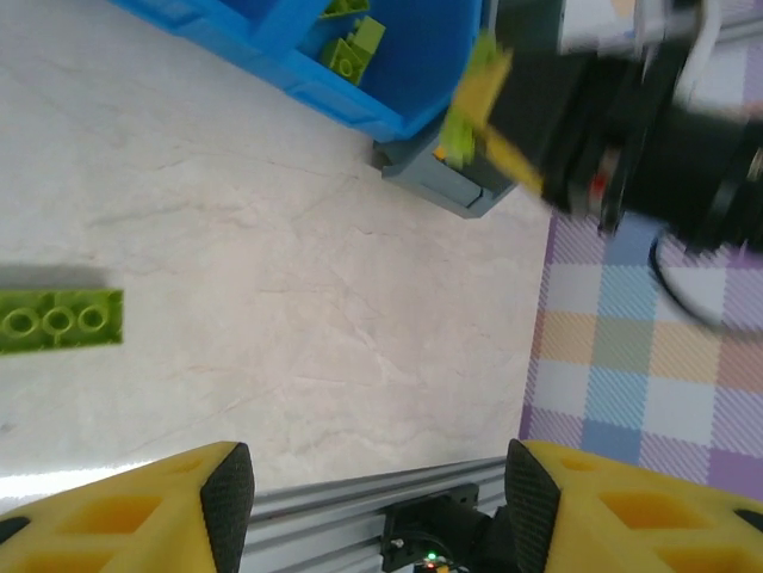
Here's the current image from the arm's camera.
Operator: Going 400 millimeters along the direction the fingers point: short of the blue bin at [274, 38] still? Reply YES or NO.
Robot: NO.
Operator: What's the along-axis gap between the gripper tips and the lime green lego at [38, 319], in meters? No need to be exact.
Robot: About 0.14 meters.
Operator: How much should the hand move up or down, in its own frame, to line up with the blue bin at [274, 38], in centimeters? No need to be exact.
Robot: 8 centimeters up.
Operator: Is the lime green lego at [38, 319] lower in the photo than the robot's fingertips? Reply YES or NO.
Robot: NO.
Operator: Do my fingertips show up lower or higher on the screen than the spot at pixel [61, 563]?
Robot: Higher.
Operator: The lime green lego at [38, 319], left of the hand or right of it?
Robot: Left.
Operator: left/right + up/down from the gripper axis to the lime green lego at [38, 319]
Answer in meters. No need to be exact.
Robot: 0.17 meters to the left, 0.04 meters down.
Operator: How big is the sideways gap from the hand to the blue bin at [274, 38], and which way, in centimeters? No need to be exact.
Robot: 6 centimeters to the left.
